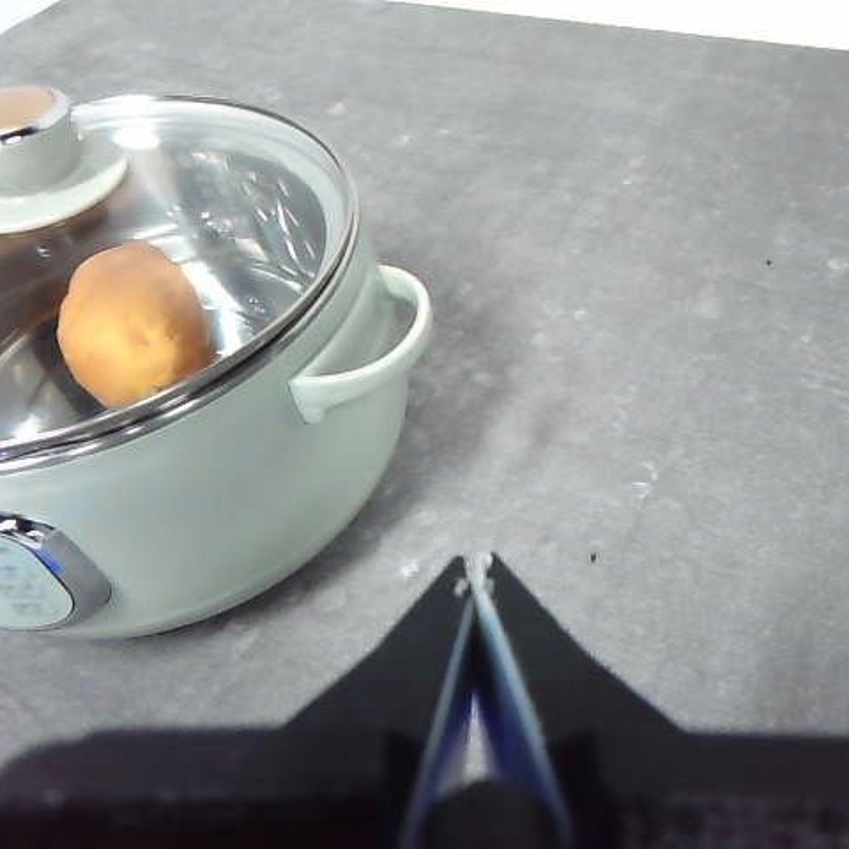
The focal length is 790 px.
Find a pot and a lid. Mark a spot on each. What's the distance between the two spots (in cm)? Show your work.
Pot: at (55, 512), depth ≈ 27.3 cm
Lid: at (34, 184), depth ≈ 29.8 cm
Offset across the image ≈ 12.1 cm
Depth offset = 29.8 - 27.3 = 2.5 cm
Distance = sqrt(offset across the image^2 + depth offset^2) = sqrt(12.1^2 + 2.5^2) = 12.4 cm
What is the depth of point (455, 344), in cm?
47.1
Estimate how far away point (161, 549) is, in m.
0.301
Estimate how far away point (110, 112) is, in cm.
39.1
